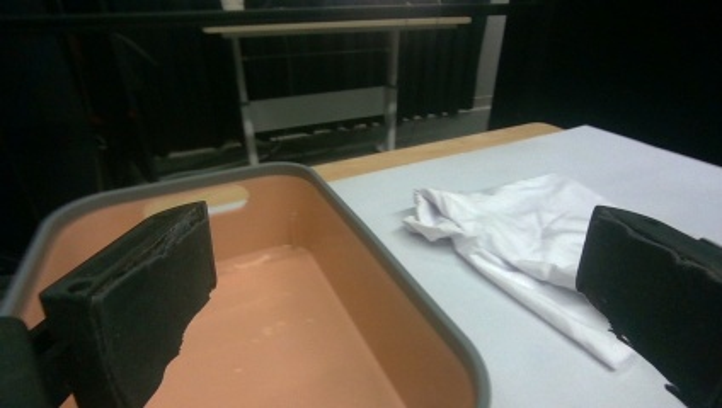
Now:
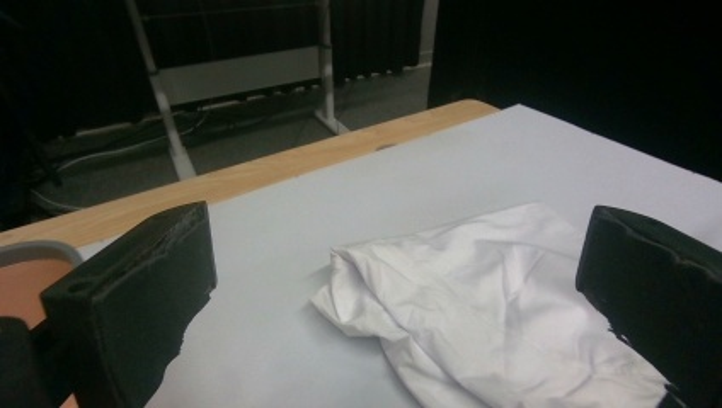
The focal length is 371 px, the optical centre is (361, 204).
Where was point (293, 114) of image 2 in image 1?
[356, 147]
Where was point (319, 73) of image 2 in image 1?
[383, 111]
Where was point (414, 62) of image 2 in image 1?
[469, 105]
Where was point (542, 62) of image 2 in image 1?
[600, 101]
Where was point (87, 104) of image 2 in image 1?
[182, 130]
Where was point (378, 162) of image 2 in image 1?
[468, 159]
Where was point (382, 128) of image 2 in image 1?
[463, 140]
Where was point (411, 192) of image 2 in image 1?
[498, 179]
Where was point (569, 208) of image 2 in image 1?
[634, 195]
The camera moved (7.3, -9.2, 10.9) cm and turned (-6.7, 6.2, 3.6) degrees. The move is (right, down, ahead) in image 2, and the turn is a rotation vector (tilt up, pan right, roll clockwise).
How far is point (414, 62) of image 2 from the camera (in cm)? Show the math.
Match in image 1: (469, 105)
Lens distortion: small
Corrected for the turn = (469, 105) rotated by (6.7, -6.2, -3.6) degrees = (422, 54)
Disparity in x = 422 − 414 = 8 px, too small to triangulate
Estimated depth ≈ 262.9 cm
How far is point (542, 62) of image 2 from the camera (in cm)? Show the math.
Match in image 1: (600, 101)
Lens distortion: small
Corrected for the turn = (600, 101) rotated by (6.7, -6.2, -3.6) degrees = (547, 47)
Disparity in y = 47 − 62 = -15 px
Pixels from centre = 47 − 204 = -157 px
Depth = (focal length × move down − pixels from centre × move ahead) ÷ disparity = (371 × (-9.2) − (-157) × 10.9) ÷ (-15) = (-3413.2 − (-1711.3)) ÷ (-15) = -1701.9 ÷ (-15) = 113.5 cm
